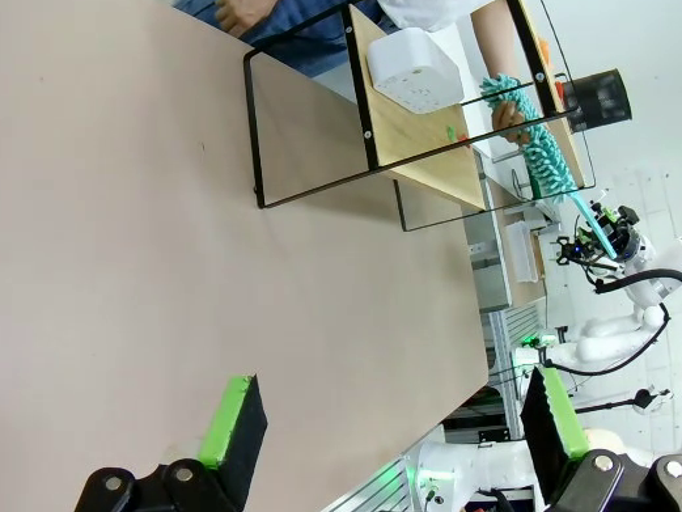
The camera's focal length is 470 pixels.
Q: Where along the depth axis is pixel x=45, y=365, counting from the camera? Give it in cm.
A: 29.2cm
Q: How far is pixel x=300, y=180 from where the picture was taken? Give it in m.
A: 0.625m
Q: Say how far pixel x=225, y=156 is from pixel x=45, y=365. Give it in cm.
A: 30.1cm
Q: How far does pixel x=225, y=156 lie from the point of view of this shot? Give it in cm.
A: 50.9cm
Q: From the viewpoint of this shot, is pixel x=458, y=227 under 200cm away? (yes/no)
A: yes
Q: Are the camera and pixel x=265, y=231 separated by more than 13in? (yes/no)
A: yes
